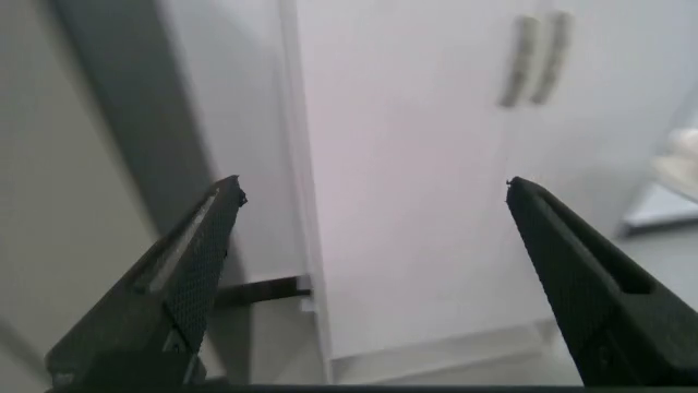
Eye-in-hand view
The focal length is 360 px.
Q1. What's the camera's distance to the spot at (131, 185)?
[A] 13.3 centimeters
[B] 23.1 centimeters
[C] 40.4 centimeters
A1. [C] 40.4 centimeters

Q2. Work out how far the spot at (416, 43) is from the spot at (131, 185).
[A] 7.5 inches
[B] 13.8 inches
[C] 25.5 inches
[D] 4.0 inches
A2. [B] 13.8 inches

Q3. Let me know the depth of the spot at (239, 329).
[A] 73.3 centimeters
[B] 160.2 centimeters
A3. [A] 73.3 centimeters

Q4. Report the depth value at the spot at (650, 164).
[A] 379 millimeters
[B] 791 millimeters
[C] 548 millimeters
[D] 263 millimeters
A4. [C] 548 millimeters

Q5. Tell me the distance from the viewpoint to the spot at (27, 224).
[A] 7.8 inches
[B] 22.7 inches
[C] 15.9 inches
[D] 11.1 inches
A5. [C] 15.9 inches

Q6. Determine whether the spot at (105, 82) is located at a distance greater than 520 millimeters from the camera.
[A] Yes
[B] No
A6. [B] No

